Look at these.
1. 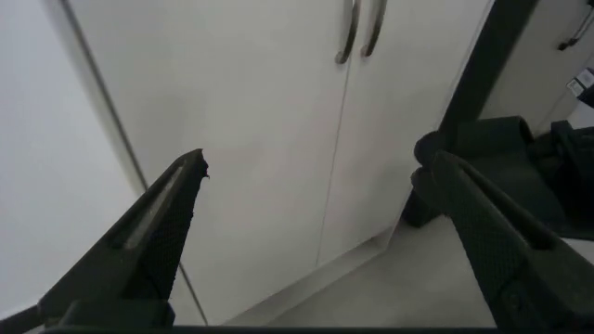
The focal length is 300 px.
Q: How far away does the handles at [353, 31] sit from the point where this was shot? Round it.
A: The camera is 27 cm from the handles at [353, 31].
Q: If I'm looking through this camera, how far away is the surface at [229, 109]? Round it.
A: About 24 cm from the camera.
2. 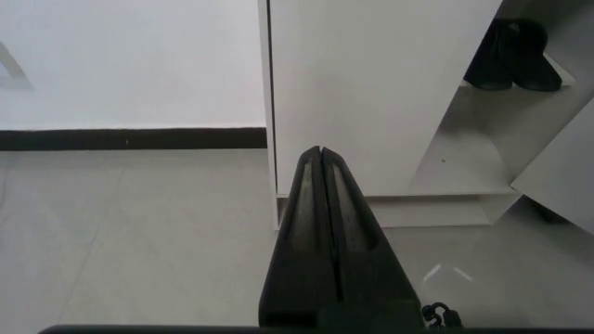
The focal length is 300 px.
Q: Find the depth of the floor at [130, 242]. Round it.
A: About 60 cm from the camera.
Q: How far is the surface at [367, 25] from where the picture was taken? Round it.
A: The surface at [367, 25] sits about 30 cm away.
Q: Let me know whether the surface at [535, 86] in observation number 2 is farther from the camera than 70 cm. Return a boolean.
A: False
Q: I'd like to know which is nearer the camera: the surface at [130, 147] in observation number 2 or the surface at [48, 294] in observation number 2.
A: Looks like the surface at [48, 294] in observation number 2.
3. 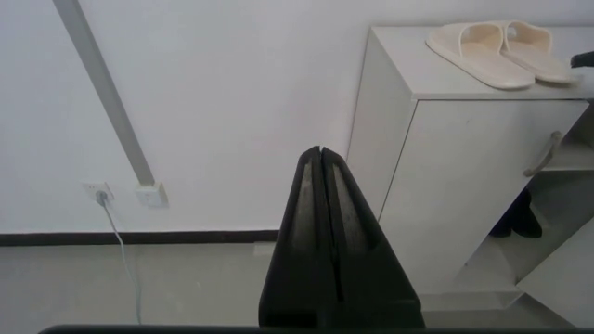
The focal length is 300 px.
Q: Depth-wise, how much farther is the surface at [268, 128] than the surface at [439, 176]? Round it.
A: 23 cm behind.
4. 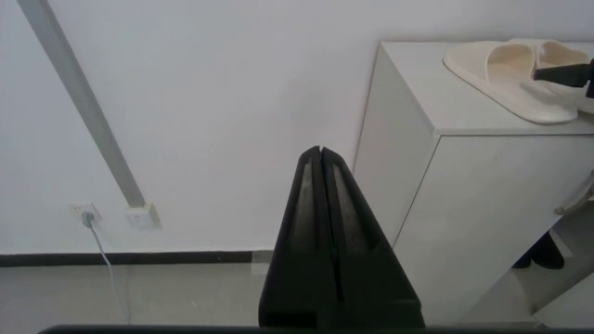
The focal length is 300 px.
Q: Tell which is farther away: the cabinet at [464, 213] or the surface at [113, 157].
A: The more distant is the surface at [113, 157].
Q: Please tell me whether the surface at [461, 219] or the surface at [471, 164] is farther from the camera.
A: Probably the surface at [461, 219].
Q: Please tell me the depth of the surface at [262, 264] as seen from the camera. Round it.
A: Around 93 cm.
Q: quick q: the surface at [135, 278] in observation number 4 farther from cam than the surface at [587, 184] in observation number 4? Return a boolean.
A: True
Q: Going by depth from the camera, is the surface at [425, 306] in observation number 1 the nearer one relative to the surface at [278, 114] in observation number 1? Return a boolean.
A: False
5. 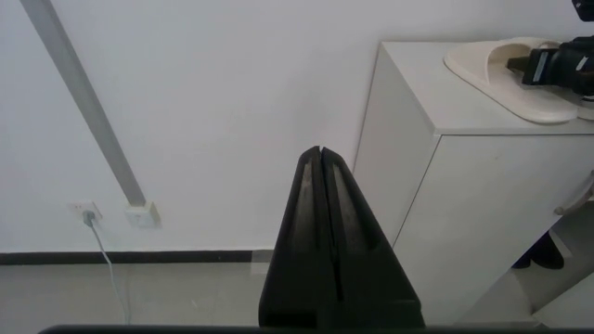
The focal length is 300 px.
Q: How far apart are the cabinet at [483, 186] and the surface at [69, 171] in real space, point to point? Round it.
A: Around 79 cm.
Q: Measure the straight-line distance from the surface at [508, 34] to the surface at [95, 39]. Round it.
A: Looks like 70 cm.
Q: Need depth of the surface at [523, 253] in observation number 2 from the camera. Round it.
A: About 63 cm from the camera.
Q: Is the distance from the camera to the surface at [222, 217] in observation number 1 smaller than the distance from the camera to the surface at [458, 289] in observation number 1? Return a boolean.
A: True
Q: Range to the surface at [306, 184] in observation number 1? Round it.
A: 37 cm from the camera.
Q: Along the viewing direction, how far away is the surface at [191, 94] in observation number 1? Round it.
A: Close to 22 cm.
